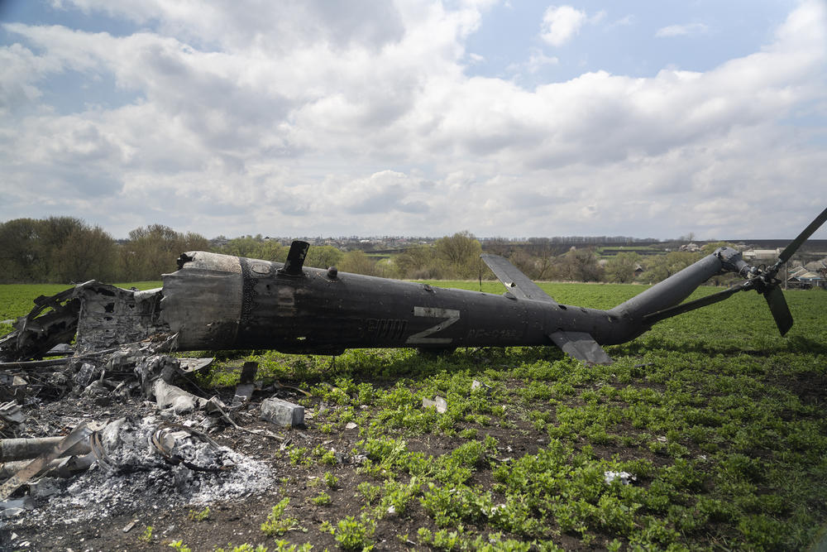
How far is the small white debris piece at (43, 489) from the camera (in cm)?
384.9
